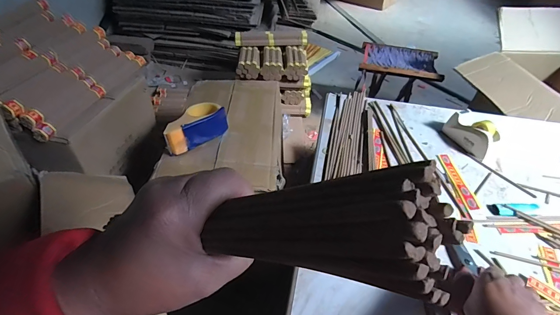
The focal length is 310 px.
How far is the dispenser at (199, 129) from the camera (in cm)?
71.6
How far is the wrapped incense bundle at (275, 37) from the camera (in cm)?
138.7
